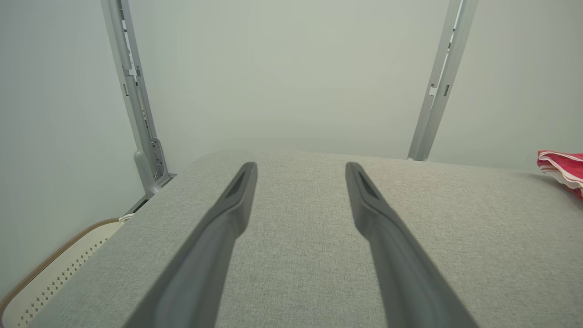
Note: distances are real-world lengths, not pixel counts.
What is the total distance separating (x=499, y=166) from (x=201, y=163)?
3.193ft

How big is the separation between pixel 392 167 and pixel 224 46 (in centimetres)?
60.1

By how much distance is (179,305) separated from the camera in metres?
0.05

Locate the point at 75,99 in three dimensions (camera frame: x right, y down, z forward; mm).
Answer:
(-505, -136, 502)

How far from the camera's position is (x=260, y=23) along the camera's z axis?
2.138 feet

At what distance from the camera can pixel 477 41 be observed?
0.61 m

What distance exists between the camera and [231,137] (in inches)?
32.48

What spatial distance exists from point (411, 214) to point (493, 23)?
0.66 metres

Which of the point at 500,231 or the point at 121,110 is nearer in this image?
the point at 500,231

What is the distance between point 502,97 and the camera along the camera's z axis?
26.29 inches

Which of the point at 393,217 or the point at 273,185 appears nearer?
the point at 393,217

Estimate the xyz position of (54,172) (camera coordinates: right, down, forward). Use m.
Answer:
(-0.518, 0.033, 0.465)

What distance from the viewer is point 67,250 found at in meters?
0.49

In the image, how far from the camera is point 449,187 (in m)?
0.38

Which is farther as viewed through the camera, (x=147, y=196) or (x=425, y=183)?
(x=147, y=196)

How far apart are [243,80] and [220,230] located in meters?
0.73

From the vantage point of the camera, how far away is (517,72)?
0.63 m
